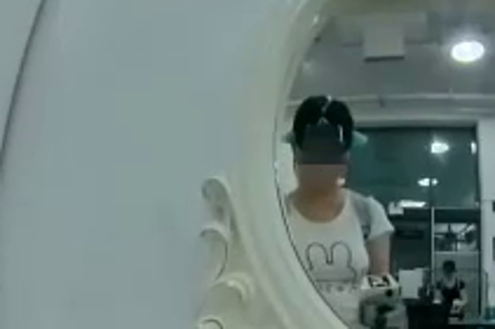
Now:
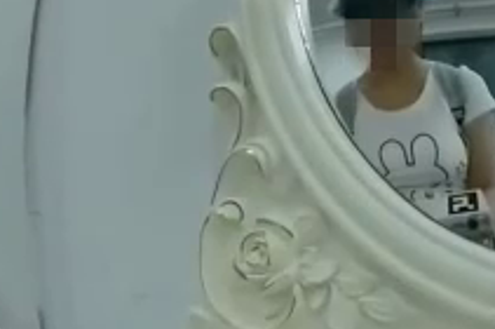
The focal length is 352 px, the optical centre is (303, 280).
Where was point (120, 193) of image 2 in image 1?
[96, 289]
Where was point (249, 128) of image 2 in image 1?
[232, 264]
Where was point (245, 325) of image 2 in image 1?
out of view
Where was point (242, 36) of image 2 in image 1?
[232, 188]
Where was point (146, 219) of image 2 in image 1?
[122, 317]
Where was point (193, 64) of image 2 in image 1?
[178, 190]
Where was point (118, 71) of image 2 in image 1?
[102, 176]
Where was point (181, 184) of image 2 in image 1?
[160, 292]
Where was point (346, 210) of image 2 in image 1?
out of view
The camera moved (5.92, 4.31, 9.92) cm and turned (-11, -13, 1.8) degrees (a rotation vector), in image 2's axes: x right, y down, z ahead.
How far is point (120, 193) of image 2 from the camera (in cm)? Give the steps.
Match in image 1: (96, 289)
Lens distortion: too large to triangulate
Depth by eye ~ 47.5 cm
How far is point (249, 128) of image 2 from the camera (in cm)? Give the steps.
Match in image 1: (232, 264)
Lens distortion: too large to triangulate
Depth by eye ~ 31.9 cm
